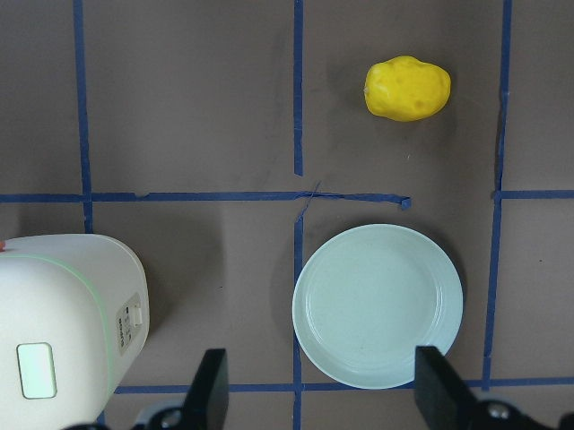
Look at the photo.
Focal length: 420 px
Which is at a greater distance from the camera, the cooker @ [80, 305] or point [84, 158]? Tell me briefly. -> Looks like point [84, 158].
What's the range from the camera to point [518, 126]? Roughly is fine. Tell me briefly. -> Roughly 19 inches from the viewpoint.
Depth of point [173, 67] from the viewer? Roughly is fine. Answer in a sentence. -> I'd estimate 19 inches.
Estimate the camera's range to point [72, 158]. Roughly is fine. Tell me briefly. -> About 19 inches from the camera.
